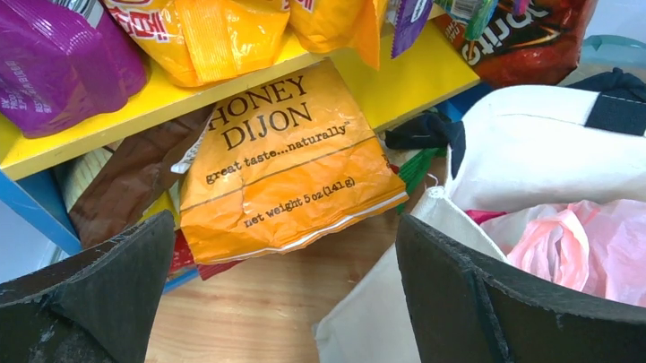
Q: Hey, is the pink bag located at (572, 243) within 0.4 metres of your fingertips right now? (Y/N)
A: Y
